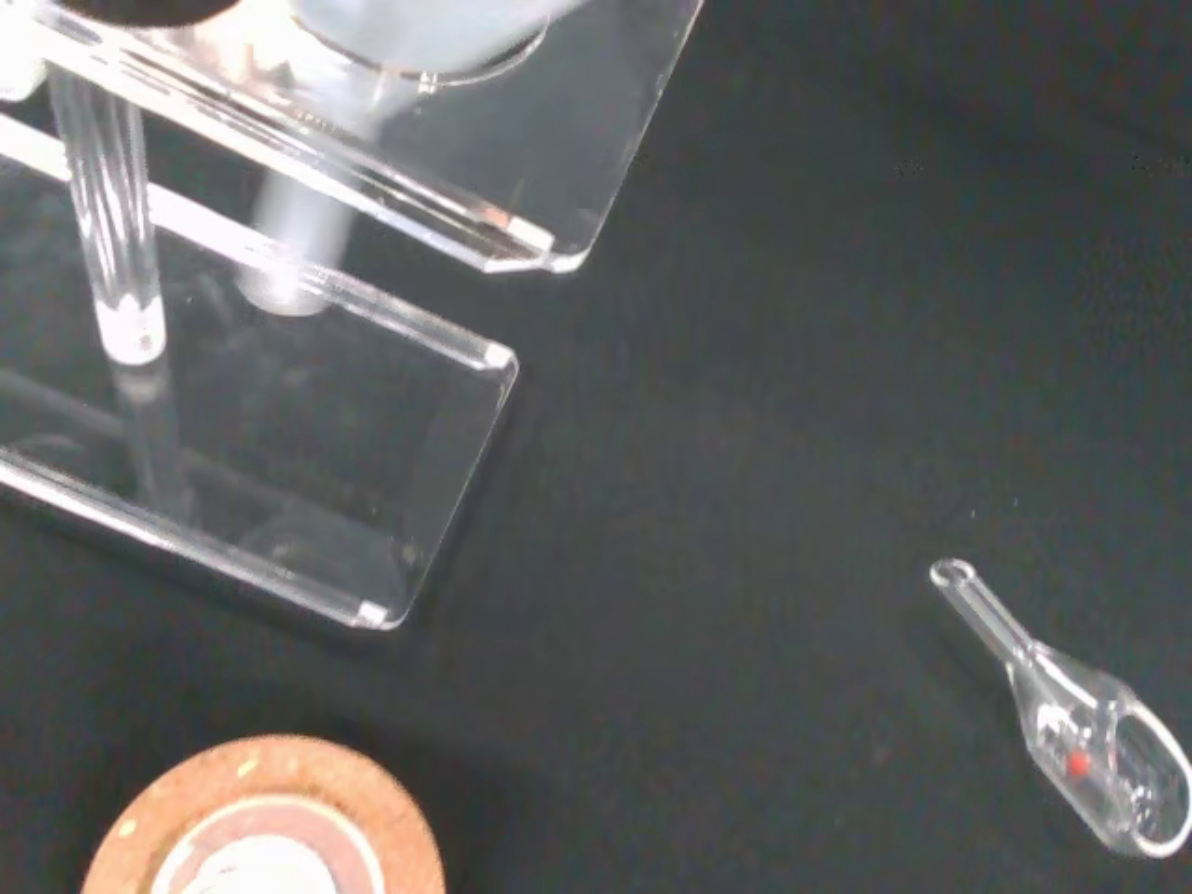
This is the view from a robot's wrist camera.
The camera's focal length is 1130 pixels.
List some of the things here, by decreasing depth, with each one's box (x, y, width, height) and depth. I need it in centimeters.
- clear acrylic rack: [0, 0, 700, 630]; 32.0 cm
- round cork ring: [82, 736, 363, 158]; 26.3 cm

